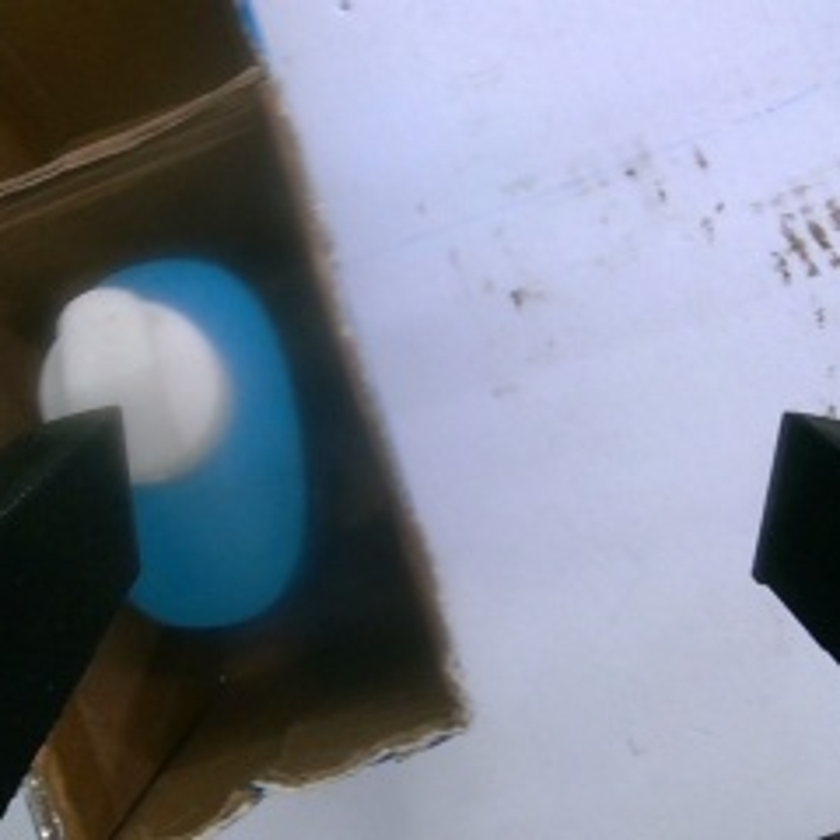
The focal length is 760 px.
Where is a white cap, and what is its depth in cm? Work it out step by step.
Location: (131, 358)
Edge pixels: (57, 325), (216, 440)
Apparent span = √((216 − 57)² + (440 − 325)²) = 196 px
Actual span ≈ 3.4 cm
Distance = focal length × actual span ÷ apparent span = 760 × 3.4 ÷ 196 = 13.2 cm
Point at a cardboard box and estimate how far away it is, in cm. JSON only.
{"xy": [57, 131], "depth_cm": 32.3}
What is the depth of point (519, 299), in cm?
33.0
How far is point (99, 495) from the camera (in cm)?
9.2
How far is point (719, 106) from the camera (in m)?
0.336
